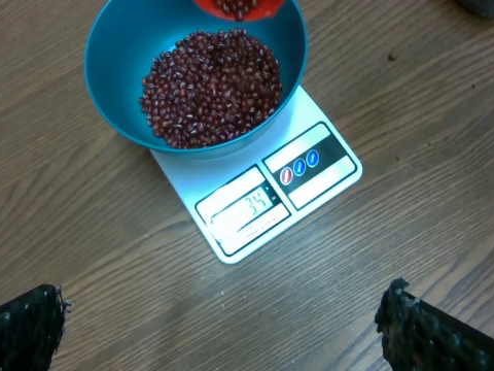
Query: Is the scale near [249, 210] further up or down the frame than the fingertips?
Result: up
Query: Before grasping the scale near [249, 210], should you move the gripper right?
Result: yes
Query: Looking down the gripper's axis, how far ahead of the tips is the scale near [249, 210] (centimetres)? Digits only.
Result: 18.6
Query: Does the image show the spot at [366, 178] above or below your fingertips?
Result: above
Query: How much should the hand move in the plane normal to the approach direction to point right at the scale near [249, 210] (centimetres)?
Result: right by 2.1; down by 7.7
